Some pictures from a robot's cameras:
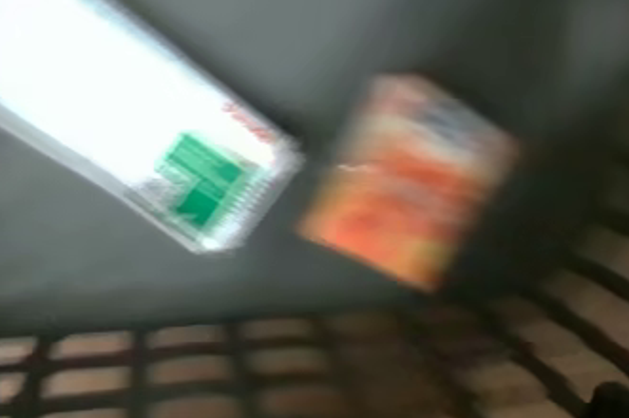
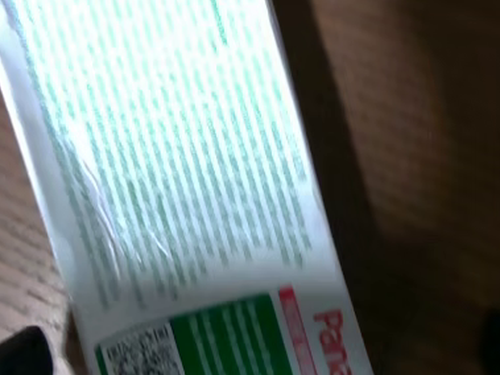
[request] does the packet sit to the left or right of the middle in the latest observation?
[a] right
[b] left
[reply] b
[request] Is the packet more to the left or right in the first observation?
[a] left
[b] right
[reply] b
